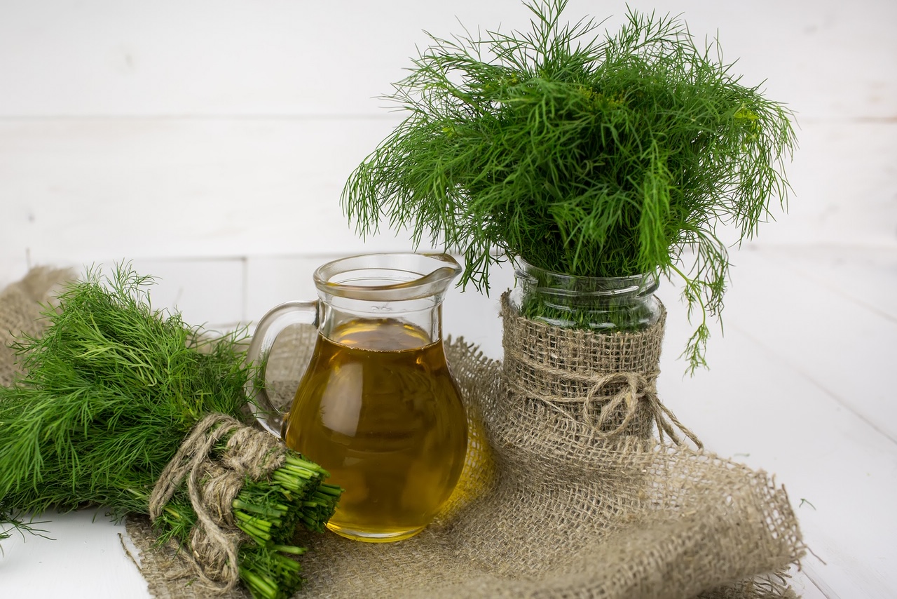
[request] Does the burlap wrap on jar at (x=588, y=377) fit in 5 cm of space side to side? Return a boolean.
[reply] False
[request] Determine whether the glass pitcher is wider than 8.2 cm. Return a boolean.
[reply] True
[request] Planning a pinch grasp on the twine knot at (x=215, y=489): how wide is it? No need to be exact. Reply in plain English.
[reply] The estimated width of the twine knot at (x=215, y=489) is 6 cm.
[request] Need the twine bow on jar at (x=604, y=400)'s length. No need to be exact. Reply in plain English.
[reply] The longest visible dimension of the twine bow on jar at (x=604, y=400) is 10 cm.
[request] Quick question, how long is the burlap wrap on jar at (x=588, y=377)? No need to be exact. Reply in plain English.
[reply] Taking its longest dimension, the burlap wrap on jar at (x=588, y=377) measures about 11 cm.
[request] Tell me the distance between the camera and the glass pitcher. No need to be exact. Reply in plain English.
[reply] From where the picture was taken, the glass pitcher is about 65 cm away.
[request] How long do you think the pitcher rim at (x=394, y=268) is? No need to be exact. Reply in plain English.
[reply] The maximum extent of the pitcher rim at (x=394, y=268) is roughly 8 cm.
